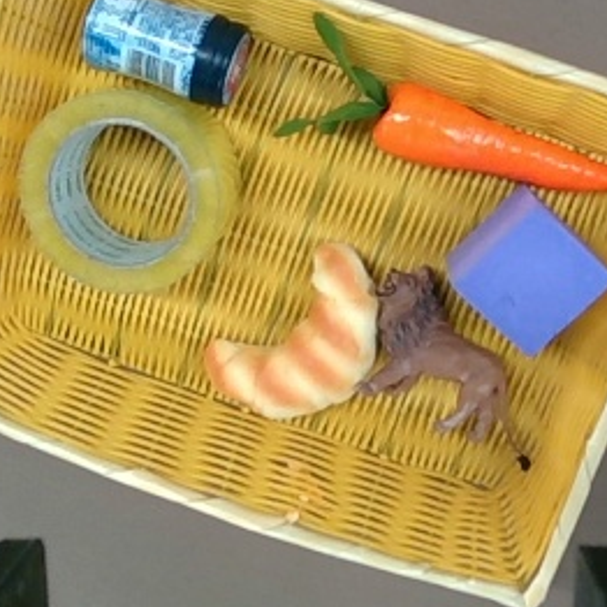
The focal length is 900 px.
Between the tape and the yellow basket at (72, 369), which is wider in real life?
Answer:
The yellow basket
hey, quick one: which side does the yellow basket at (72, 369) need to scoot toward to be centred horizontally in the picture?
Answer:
Right
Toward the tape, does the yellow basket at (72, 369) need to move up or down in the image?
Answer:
Up
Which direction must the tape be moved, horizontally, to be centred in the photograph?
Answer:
Right
